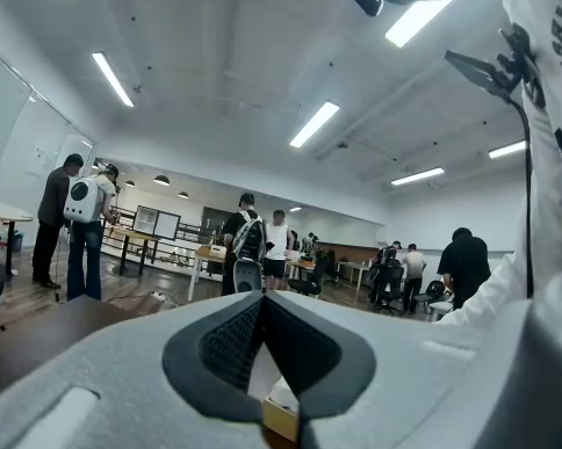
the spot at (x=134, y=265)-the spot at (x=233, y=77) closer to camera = the spot at (x=233, y=77)
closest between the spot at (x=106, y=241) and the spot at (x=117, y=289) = the spot at (x=117, y=289)
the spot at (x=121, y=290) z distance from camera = 6.1 ft
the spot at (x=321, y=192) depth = 14.5 ft
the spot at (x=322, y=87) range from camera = 7.8 ft
